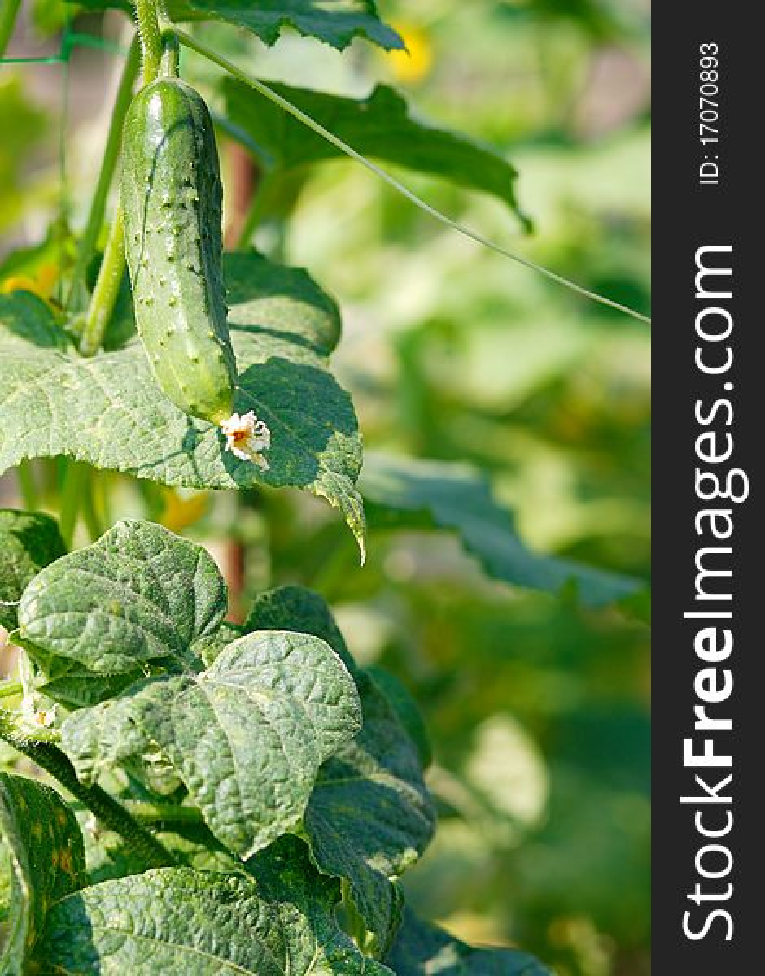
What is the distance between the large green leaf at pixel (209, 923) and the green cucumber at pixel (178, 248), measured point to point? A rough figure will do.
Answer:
21 cm
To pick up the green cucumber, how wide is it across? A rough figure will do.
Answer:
3 cm
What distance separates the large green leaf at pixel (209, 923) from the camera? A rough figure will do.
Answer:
72 cm
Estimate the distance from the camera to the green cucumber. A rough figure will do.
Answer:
74 cm
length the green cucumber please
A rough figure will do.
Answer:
11 cm
